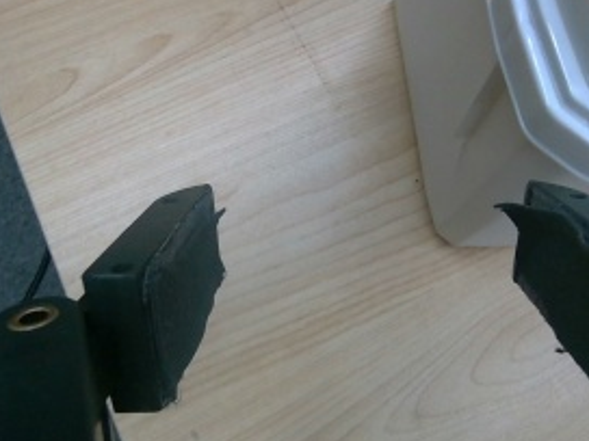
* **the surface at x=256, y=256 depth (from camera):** 22.5 cm
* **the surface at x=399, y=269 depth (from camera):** 22.2 cm
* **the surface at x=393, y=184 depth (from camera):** 23.5 cm
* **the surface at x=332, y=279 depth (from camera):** 22.1 cm
